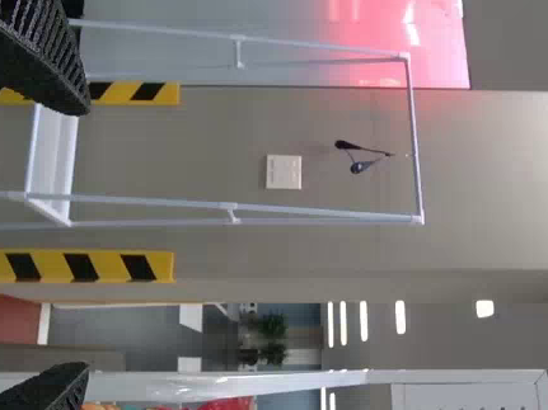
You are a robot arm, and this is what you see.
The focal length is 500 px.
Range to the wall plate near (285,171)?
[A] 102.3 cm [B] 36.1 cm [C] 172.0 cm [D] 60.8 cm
C
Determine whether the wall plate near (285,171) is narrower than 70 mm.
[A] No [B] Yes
A
